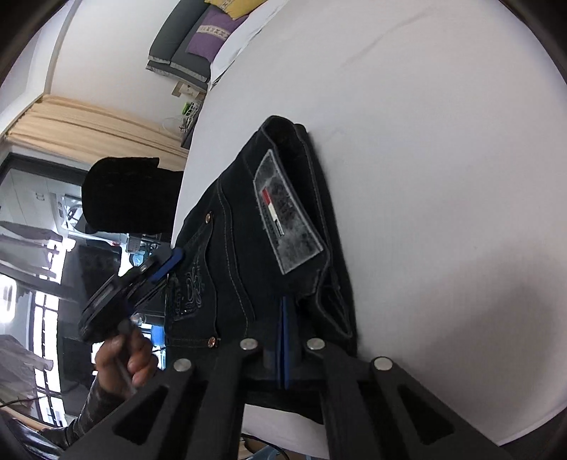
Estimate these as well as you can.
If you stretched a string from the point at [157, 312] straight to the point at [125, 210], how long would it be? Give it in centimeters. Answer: about 74.3 centimeters
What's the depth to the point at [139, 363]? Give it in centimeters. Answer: about 19.2 centimeters
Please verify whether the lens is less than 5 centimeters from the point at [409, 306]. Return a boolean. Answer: false
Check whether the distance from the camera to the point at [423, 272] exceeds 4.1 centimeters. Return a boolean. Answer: true
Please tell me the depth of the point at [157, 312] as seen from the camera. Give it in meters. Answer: about 1.254 meters
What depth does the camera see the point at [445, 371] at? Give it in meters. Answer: about 0.068 meters
